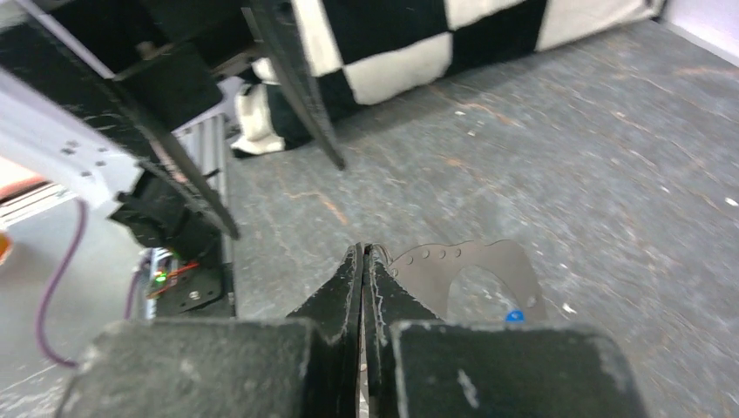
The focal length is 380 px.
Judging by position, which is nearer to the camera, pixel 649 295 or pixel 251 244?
pixel 649 295

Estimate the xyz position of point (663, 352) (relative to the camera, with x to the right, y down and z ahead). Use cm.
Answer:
(25.8, 12.4, 32.5)

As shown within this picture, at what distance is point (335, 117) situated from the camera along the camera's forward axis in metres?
0.586

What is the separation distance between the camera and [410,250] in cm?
45.3

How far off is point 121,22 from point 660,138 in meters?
0.534

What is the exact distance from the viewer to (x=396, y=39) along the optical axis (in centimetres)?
48.9

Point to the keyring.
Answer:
(440,254)

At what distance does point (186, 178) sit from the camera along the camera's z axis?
0.581 ft

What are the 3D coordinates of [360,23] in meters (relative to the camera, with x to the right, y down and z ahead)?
(-0.009, -0.236, 0.473)

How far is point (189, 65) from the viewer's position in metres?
0.186

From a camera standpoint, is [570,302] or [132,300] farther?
[132,300]

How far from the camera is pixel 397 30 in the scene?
0.483 meters

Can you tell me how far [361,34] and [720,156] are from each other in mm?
434

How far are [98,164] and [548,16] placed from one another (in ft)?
1.980

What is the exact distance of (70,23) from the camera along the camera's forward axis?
15.3 cm

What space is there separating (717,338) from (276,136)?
581 mm

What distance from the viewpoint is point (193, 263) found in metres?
0.519

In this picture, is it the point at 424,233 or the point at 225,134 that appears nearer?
the point at 424,233
